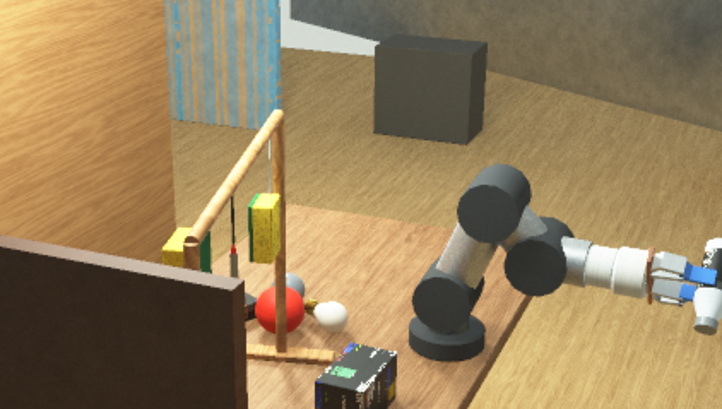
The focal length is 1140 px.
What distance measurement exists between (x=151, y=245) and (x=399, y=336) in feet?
2.558

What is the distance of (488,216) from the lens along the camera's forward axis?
1615mm

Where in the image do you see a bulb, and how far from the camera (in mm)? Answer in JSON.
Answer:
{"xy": [327, 315], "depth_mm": 1765}

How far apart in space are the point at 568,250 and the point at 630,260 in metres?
0.086

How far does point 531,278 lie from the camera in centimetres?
164.8

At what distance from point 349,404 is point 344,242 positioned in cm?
67.4

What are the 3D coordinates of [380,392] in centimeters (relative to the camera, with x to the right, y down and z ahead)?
(2.7, 25.6, 154.2)

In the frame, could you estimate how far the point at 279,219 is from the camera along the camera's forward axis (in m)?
1.617

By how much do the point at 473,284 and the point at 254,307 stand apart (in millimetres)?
366

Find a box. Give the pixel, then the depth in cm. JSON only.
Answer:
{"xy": [355, 391], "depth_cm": 148.2}

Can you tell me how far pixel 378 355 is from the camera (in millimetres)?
1573

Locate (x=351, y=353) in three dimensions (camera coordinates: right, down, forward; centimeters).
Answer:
(-1.3, 20.7, 157.6)

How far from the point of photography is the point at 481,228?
162.4cm

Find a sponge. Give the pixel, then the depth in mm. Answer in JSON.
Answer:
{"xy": [264, 228], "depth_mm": 1567}

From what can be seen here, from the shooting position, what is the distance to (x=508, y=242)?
1.646 meters

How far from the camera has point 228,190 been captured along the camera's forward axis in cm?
127.4

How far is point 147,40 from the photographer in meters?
2.247
